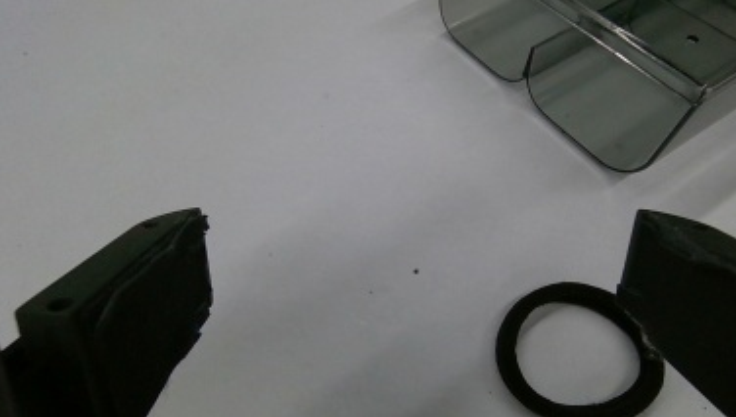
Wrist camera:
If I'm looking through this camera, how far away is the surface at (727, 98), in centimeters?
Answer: 13.0 cm
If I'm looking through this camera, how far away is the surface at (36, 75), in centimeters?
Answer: 22.2 cm
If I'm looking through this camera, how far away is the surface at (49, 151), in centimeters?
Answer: 19.4 cm
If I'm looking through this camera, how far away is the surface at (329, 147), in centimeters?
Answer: 18.1 cm
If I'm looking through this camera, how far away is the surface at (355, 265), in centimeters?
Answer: 15.2 cm
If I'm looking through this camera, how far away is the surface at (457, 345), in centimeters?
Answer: 13.4 cm
